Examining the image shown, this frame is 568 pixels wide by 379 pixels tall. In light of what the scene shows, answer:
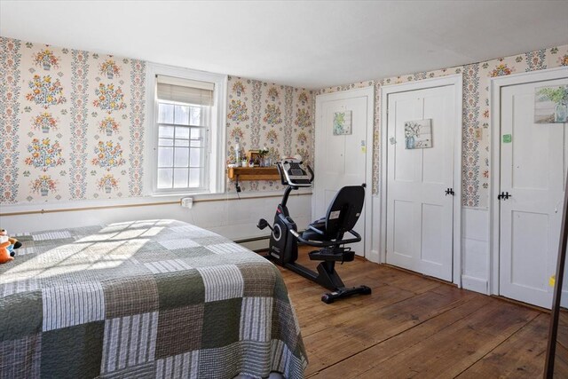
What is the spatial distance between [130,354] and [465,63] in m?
3.92

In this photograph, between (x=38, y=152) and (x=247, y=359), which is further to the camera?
(x=38, y=152)

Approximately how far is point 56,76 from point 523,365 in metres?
4.46

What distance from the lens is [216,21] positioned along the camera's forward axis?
279cm

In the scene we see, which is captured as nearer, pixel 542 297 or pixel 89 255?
pixel 89 255

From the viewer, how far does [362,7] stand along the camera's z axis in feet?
8.19

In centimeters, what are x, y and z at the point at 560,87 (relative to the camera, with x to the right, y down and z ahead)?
(242, -89, 319)

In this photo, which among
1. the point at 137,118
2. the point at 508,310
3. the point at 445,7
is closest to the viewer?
the point at 445,7

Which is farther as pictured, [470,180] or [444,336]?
[470,180]

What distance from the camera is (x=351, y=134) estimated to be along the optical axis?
497 centimetres

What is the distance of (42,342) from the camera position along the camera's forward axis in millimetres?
1434

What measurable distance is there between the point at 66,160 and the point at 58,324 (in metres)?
2.55

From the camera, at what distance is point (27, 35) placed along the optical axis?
3172 millimetres

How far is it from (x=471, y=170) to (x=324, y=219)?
1620 millimetres

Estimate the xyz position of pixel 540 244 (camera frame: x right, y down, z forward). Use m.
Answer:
(2.34, 0.50, 3.32)

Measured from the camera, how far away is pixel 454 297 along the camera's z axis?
3539 mm

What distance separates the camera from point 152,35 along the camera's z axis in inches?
122

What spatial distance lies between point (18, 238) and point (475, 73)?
4.27 meters

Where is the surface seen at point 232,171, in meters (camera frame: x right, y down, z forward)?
(-0.63, -0.22, 4.52)

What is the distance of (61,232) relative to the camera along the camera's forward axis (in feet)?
8.74

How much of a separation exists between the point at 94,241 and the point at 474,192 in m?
3.52

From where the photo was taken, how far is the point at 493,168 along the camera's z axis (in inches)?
142

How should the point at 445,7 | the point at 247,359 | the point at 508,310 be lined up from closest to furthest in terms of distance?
the point at 247,359 < the point at 445,7 < the point at 508,310
